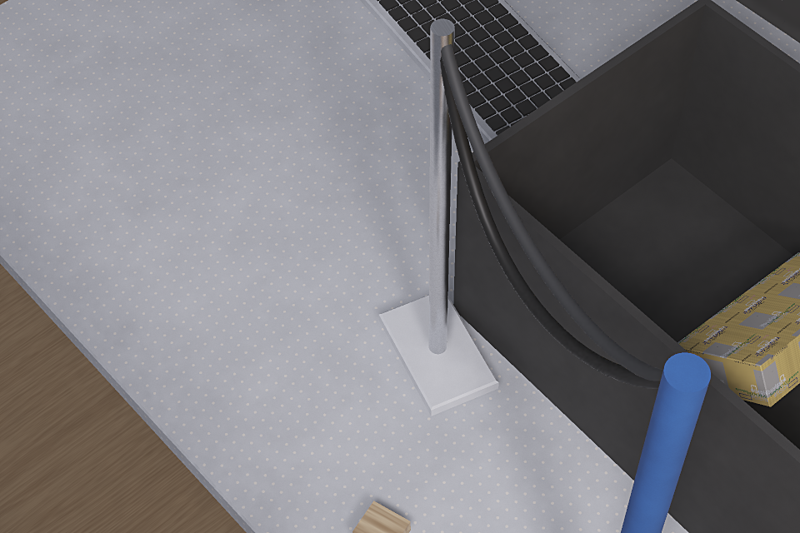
Input: What's the depth of the surface at (540, 375) in this frame? Give it in feet.
Output: 4.2
Input: Estimate the camera's range to the surface at (647, 54). Give it in feet.
Output: 4.2
Input: Does the gap between the lens and the surface at (328, 313) exceed 10 feet? (Y/N)
Output: N
